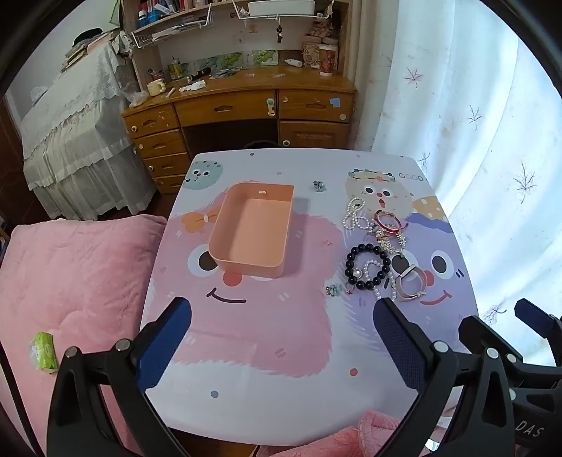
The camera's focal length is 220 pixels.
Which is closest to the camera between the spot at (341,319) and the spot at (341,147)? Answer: spot at (341,319)
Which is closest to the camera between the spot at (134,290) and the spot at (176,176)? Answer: spot at (134,290)
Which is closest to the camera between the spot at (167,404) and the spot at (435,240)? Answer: spot at (167,404)
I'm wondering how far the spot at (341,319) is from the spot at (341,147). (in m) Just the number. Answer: 0.919
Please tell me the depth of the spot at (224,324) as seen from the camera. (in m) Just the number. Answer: 0.318
